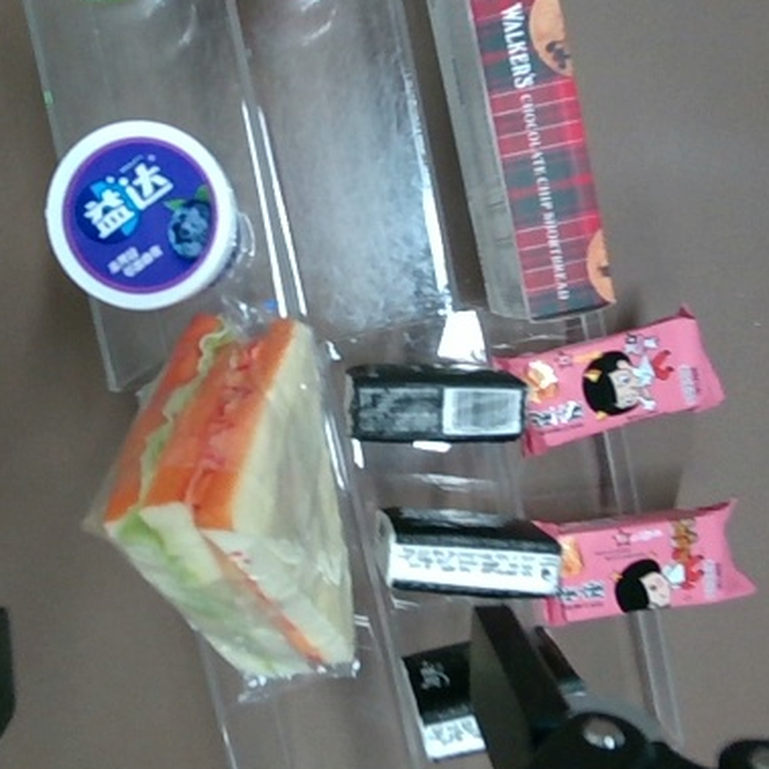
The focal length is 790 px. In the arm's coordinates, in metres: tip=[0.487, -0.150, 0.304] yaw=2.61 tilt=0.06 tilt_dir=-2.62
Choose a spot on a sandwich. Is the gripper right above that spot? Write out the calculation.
Sandwich: at (222, 491)
Where the gripper would land: (256, 527)
Error right in the picture ≈ -0.009 m
Error up in the picture ≈ 0.010 m
Picture right, in the arm's axes = (cos(yaw), sin(yaw)) = (cos(2.61), sin(2.61)) = (-0.862, 0.507)
Picture up, in the arm's axes = (-sin(yaw), cos(yaw)) = (-0.507, -0.862)
Move = error right × picture right + error up × picture up = -0.009 × (-0.862, 0.507) + 0.010 × (-0.507, -0.862) = (0.003, -0.013) m
New position = tip + move = (0.487, -0.150) + (0.003, -0.013) = (0.490, -0.163) m
Distance to move = √(0.003² + (-0.013)²) = 0.013 m
Lined up (within 0.02 m)? 0.013 < 0.02, so yes
